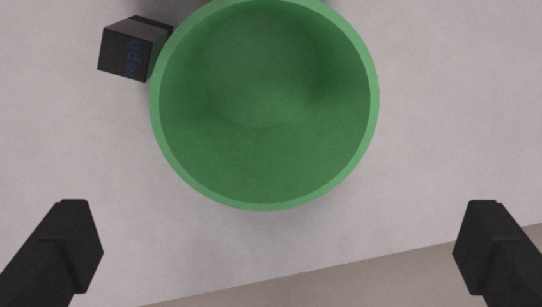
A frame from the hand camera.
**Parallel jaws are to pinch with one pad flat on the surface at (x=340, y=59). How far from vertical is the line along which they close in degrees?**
about 82°

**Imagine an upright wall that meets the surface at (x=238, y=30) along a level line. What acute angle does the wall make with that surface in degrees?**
about 90°

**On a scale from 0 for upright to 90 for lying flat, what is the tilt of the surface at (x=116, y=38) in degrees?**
about 90°

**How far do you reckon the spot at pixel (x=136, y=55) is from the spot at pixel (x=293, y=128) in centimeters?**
about 10 centimetres

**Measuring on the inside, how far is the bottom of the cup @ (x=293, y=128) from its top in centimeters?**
about 8 centimetres

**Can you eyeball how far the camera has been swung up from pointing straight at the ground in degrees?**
about 23°

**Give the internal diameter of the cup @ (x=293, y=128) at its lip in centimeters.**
about 9 centimetres

